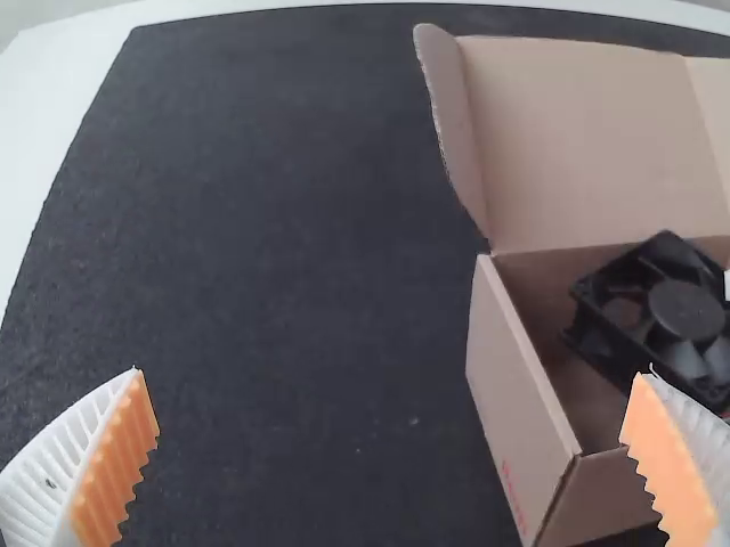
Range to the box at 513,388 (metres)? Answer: 0.263 metres
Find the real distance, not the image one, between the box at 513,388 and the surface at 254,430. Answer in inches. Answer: 5.9 inches
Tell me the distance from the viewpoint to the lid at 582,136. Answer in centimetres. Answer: 31.0 centimetres
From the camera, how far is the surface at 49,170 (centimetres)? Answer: 49.1 centimetres
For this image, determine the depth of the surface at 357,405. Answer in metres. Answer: 0.345 metres
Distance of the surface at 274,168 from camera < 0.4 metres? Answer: no
